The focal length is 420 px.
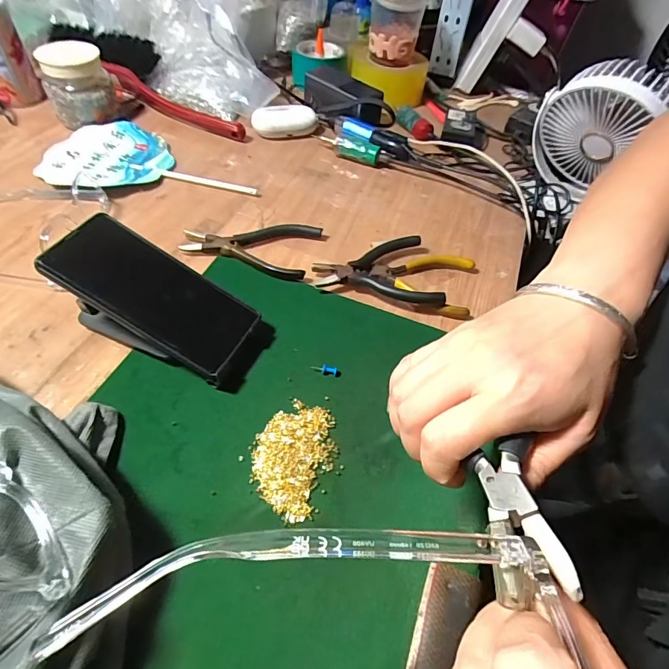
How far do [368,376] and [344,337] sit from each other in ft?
0.153

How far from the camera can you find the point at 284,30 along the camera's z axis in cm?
73.2

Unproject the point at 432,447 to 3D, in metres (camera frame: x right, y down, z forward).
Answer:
(0.041, 0.047, 0.174)

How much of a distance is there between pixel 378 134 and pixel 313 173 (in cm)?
10.8

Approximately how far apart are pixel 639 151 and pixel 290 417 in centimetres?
28.9

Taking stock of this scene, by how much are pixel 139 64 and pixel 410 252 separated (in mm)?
539

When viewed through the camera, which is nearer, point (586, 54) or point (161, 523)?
point (161, 523)

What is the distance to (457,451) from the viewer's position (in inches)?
6.73

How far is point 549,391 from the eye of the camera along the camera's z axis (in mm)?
167

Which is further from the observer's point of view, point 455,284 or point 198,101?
point 198,101

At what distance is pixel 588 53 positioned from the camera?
2.680 ft

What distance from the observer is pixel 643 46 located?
2.924 feet

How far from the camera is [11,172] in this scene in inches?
20.07

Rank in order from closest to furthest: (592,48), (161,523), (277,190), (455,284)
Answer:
(161,523)
(455,284)
(277,190)
(592,48)

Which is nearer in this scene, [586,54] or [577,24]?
[577,24]

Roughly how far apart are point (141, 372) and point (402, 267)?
0.270 metres

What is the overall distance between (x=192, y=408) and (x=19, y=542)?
137 millimetres

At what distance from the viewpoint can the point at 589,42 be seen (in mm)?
791

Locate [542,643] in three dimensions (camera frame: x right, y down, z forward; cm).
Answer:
(5.2, 7.7, 10.3)

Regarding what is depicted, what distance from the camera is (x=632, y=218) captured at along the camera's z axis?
210 millimetres

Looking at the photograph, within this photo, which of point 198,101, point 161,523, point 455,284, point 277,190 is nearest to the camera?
point 161,523

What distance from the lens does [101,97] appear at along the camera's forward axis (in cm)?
55.7

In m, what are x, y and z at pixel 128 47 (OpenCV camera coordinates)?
(-0.313, -0.437, 0.633)
